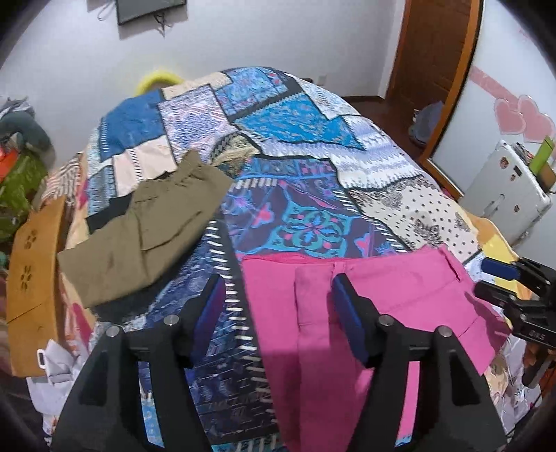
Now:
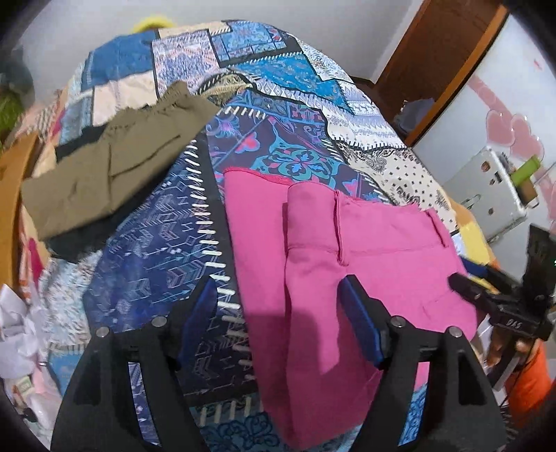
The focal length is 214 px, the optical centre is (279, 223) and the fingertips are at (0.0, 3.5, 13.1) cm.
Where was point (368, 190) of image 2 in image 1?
[381, 240]
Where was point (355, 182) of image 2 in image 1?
[367, 236]
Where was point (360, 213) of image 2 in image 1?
[368, 273]
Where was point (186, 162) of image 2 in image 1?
[209, 245]
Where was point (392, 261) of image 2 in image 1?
[404, 314]
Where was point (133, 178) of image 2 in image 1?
[164, 253]
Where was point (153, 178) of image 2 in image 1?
[182, 253]
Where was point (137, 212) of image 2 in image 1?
[173, 285]
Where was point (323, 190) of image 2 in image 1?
[324, 268]
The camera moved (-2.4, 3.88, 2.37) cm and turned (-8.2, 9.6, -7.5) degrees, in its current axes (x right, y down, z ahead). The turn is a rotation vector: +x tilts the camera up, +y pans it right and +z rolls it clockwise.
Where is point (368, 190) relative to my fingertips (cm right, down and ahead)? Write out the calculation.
Match in image 1: (381, 240)
Lens distortion: small
Corrected for the turn = (381, 240) rotated by (8.2, -9.6, 7.5) degrees = (339, 219)
Parallax in x = 339 - 368 = -29 px
Pixels from centre = 339 - 279 = 60 px
Depth = (focal length * move right - pixels from centre * move ahead) / parallax = (214 * (-2.4) - 60 * 2.37) / (-29) = (-513.6 - 142.2) / (-29) = -655.8 / (-29) = 22.6 cm
Right of the camera ~ 10.1 cm
Down from the camera ~ -3.9 cm
Offset = (right, down, depth) - fingertips = (10.1, -3.9, 22.6) - (0.0, 3.5, 13.1) = (10.1, -7.4, 9.5) cm
Between the fingers? no
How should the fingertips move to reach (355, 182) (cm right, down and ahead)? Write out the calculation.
Match in image 1: (367, 236)
Lens distortion: too large to triangulate
Depth by eye ~ 23.5 cm
Right of the camera ~ 8.9 cm
Down from the camera ~ -4.9 cm
Offset = (right, down, depth) - fingertips = (8.9, -4.9, 23.5) - (0.0, 3.5, 13.1) = (8.9, -8.4, 10.4) cm
Between the fingers? no
